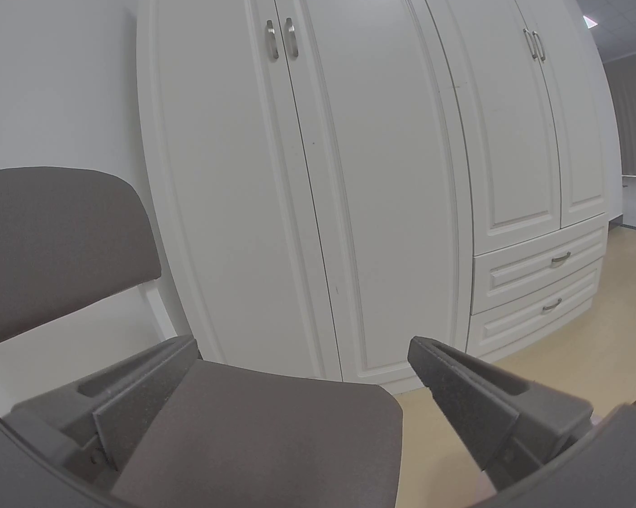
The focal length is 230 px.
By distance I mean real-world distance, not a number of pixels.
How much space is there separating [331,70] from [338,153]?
0.644 feet

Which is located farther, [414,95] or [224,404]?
[414,95]

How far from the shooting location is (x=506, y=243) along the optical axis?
0.568 meters

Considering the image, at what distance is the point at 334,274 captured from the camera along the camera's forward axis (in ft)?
1.855

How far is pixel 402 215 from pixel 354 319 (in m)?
0.288

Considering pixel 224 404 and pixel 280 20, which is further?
pixel 280 20

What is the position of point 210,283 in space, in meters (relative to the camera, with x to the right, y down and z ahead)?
(-0.271, 0.080, 0.559)

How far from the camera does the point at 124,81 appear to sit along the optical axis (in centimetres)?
54.7

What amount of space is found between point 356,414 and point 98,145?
36.04 inches

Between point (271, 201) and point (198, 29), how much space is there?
1.606 ft

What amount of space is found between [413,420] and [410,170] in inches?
27.68

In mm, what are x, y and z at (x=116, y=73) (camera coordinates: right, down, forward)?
(-721, -630, 507)

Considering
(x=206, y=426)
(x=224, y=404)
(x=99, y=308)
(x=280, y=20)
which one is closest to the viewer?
(x=206, y=426)

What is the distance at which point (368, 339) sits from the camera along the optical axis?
627 mm

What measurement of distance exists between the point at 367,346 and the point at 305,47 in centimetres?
77.4

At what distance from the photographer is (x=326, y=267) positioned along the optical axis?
1.833ft

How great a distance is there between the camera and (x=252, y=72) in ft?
1.380

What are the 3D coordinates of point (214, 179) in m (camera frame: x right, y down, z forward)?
(-0.238, -0.169, 0.487)

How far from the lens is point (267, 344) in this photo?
61.7 centimetres

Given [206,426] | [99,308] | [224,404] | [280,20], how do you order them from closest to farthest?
[206,426], [224,404], [280,20], [99,308]

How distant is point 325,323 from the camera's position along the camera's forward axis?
0.604 m

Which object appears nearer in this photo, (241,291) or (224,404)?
(224,404)

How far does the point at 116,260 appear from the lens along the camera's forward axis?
278 mm
